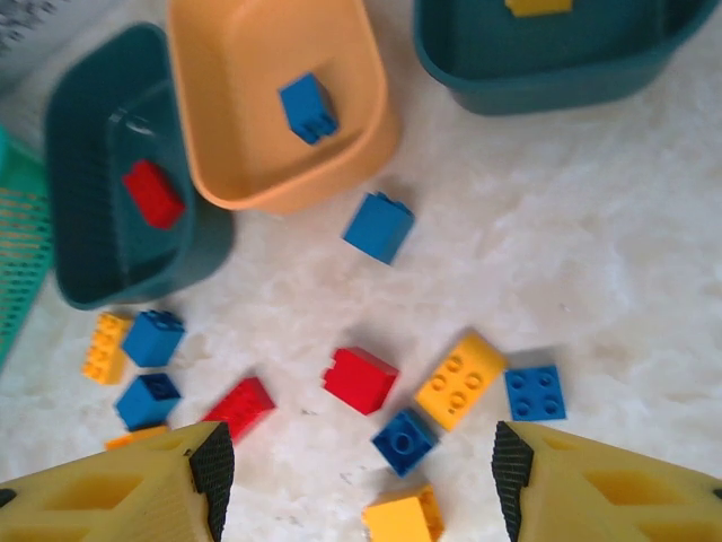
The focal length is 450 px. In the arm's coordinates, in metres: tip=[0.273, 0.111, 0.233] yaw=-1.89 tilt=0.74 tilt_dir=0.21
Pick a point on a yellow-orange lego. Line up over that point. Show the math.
Yellow-orange lego: pixel (475, 364)
Where the gripper would land: (501, 381)
Error right in the image ~ -0.013 m
Error up in the image ~ 0.011 m
Image right, in the arm's axes = (cos(yaw), sin(yaw)) = (cos(-1.89), sin(-1.89)) = (-0.314, -0.949)
Image up, in the arm's axes = (-sin(yaw), cos(yaw)) = (0.949, -0.314)
Move = error right * image right + error up * image up = -0.013 * (-0.314, -0.949) + 0.011 * (0.949, -0.314) = (0.015, 0.009) m
Goal = tip + move = (0.273, 0.111) + (0.015, 0.009) = (0.288, 0.120) m
Length of the move = sqrt(0.015**2 + 0.009**2) = 0.017 m
Lined up before moving (within 0.02 m)? 0.017 < 0.02, so yes
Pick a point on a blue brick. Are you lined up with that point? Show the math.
Blue brick: pixel (407, 439)
Where the gripper would land: (501, 381)
Error right in the image ~ -0.059 m
Error up in the image ~ -0.037 m
Image right, in the arm's axes = (cos(yaw), sin(yaw)) = (cos(-1.89), sin(-1.89)) = (-0.314, -0.949)
Image up, in the arm's axes = (-sin(yaw), cos(yaw)) = (0.949, -0.314)
Move = error right * image right + error up * image up = -0.059 * (-0.314, -0.949) + (-0.037) * (0.949, -0.314) = (-0.017, 0.068) m
Goal = tip + move = (0.273, 0.111) + (-0.017, 0.068) = (0.256, 0.179) m
Length of the move = sqrt((-0.017)**2 + 0.068**2) = 0.070 m
Lined up (within 0.02 m)? 0.070 >= 0.02, so no
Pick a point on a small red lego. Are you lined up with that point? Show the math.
Small red lego: pixel (161, 208)
Where the gripper would land: (501, 381)
Error right in the image ~ -0.290 m
Error up in the image ~ 0.150 m
Image right, in the arm's axes = (cos(yaw), sin(yaw)) = (cos(-1.89), sin(-1.89)) = (-0.314, -0.949)
Image up, in the arm's axes = (-sin(yaw), cos(yaw)) = (0.949, -0.314)
Move = error right * image right + error up * image up = -0.290 * (-0.314, -0.949) + 0.150 * (0.949, -0.314) = (0.233, 0.228) m
Goal = tip + move = (0.273, 0.111) + (0.233, 0.228) = (0.506, 0.339) m
Length of the move = sqrt(0.233**2 + 0.228**2) = 0.326 m
Lined up (within 0.02 m)? 0.326 >= 0.02, so no
